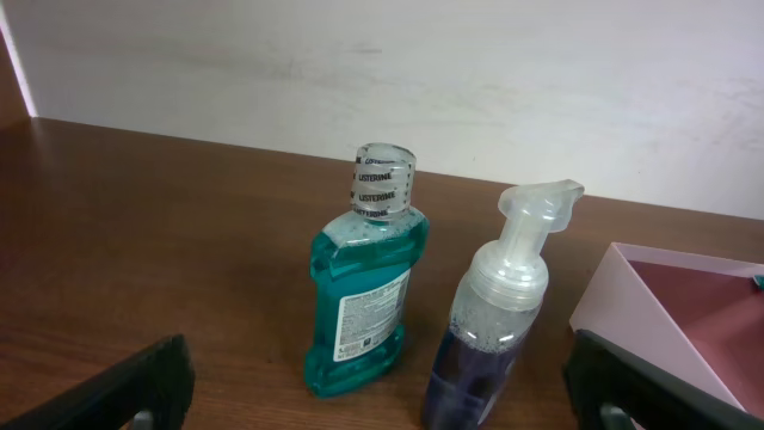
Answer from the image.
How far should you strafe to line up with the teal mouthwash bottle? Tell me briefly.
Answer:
It comes to 0.8 cm to the left.
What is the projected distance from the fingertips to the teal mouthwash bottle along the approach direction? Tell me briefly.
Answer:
I'd say 10.5 cm.
